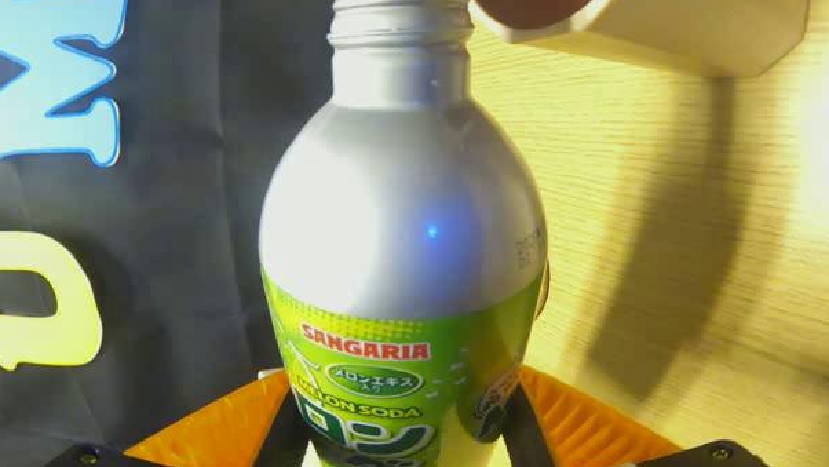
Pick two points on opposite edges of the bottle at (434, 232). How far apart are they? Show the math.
Physical span ≈ 5.7 cm
Edge pixels: (261, 257), (544, 217)
Apparent span = sqrt((544 - 261)^2 + (257 - 217)^2) = 286 px
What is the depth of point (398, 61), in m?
0.08
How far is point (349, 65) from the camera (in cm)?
8.1
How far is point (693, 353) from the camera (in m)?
0.17
